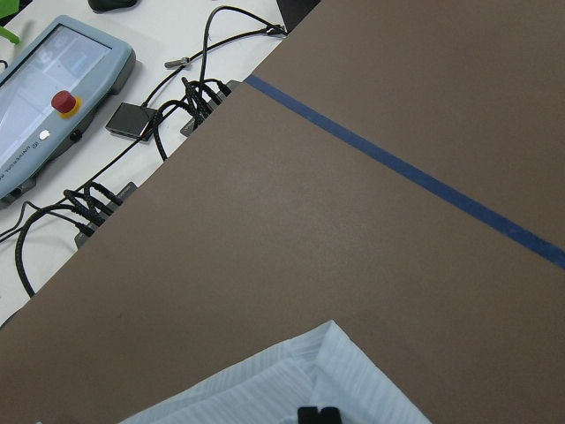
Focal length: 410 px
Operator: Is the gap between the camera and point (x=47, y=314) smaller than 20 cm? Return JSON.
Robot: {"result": false}
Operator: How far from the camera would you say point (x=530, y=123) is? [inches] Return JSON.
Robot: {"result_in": 10.9}
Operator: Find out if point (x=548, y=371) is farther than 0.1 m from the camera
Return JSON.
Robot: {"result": true}
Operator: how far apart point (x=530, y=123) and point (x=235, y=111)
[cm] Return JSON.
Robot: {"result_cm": 22.9}
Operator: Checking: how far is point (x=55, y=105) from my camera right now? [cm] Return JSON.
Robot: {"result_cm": 53.9}
